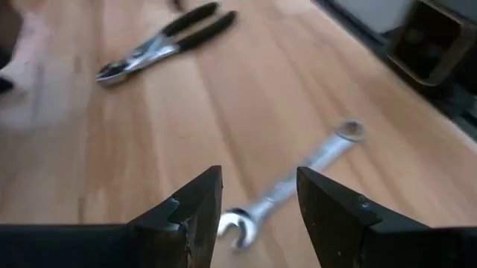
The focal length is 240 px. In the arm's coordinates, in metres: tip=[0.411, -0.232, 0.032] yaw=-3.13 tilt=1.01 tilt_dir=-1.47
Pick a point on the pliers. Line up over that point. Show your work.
Pliers: pixel (159, 48)
Spot straight below the gripper: (267, 206)
Gap right in the picture ≈ -0.091 m
Gap up in the picture ≈ 0.155 m
Picture right, in the arm's axes = (cos(yaw), sin(yaw)) = (cos(-3.13), sin(-3.13)) = (-1.000, -0.012)
Picture up, in the arm's axes = (-sin(yaw), cos(yaw)) = (0.012, -1.000)
Move = gap right * picture right + gap up * picture up = -0.091 * (-1.000, -0.012) + 0.155 * (0.012, -1.000) = (0.093, -0.154) m
New position = tip + move = (0.411, -0.232) + (0.093, -0.154) = (0.504, -0.386) m
Length of the move = sqrt(0.093^2 + (-0.154)^2) = 0.180 m
Lined up already (within 0.02 m)? 0.180 >= 0.02, so no
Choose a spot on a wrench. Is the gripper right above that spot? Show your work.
Wrench: pixel (246, 218)
Spot straight below the gripper: (267, 206)
Gap right in the picture ≈ -0.012 m
Gap up in the picture ≈ -0.006 m
Picture right, in the arm's axes = (cos(yaw), sin(yaw)) = (cos(-3.13), sin(-3.13)) = (-1.000, -0.012)
Picture up, in the arm's axes = (-sin(yaw), cos(yaw)) = (0.012, -1.000)
Move = gap right * picture right + gap up * picture up = -0.012 * (-1.000, -0.012) + (-0.006) * (0.012, -1.000) = (0.012, 0.006) m
New position = tip + move = (0.411, -0.232) + (0.012, 0.006) = (0.423, -0.226) m
Length of the move = sqrt(0.012^2 + 0.006^2) = 0.013 m
Lined up (within 0.02 m)? 0.013 < 0.02, so yes
